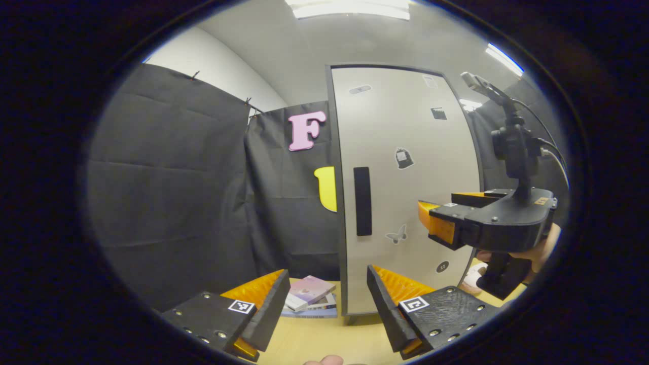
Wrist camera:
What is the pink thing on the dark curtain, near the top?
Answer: A letter F
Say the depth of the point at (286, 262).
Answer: 936 millimetres from the camera.
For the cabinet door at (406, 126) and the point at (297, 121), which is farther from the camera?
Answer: It's the point at (297, 121).
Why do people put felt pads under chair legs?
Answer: The pads keep the chair from scratching the floor and make it quieter to move.
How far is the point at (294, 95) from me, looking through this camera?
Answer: It's about 2678 millimetres away.
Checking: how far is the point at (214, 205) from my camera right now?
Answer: About 794 millimetres.
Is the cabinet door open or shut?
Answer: Shut
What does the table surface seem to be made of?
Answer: Light wood
